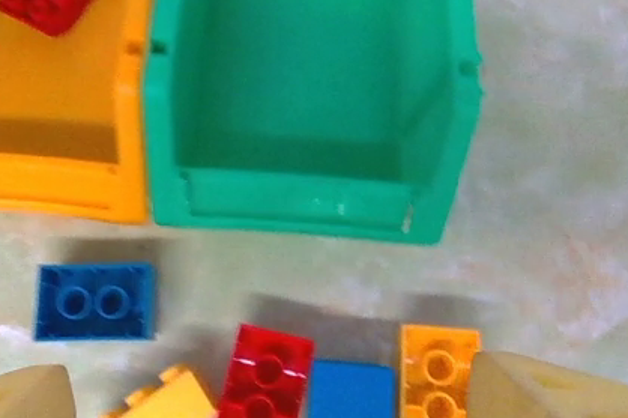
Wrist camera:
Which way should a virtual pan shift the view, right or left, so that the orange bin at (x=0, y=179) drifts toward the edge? right
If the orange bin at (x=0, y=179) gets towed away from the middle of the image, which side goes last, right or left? right
